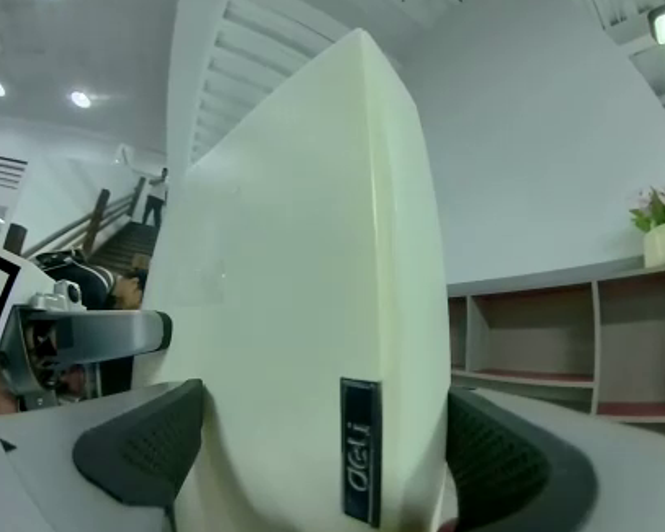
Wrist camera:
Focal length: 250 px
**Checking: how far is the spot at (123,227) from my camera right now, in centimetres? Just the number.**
468.6

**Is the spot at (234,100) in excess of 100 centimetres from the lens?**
yes

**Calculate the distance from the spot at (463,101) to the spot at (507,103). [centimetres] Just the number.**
22.7

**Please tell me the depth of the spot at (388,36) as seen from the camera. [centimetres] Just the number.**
122.6

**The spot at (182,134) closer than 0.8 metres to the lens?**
no

